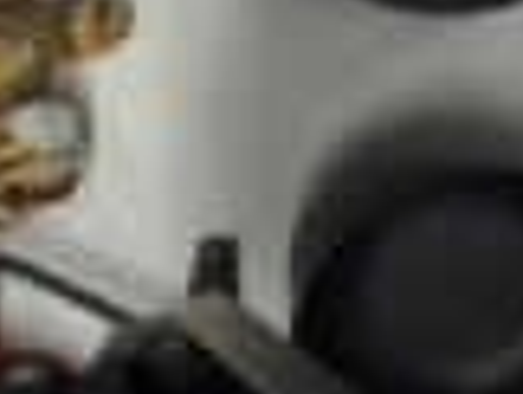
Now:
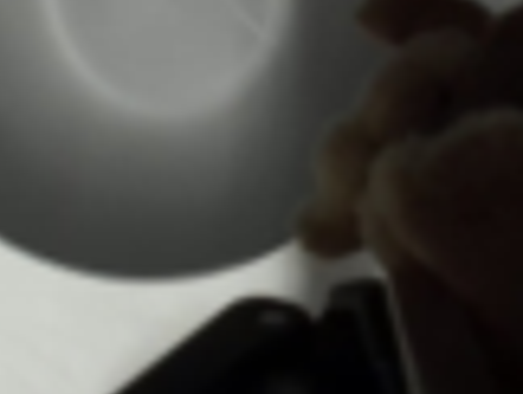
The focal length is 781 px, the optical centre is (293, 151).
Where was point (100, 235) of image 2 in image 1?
out of view
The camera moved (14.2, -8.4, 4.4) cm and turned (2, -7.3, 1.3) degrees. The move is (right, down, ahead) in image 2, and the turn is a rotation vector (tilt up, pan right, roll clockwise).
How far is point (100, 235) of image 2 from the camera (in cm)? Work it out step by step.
Match in image 1: out of view, so can't triangulate
Depth by eye ≈ 26.3 cm
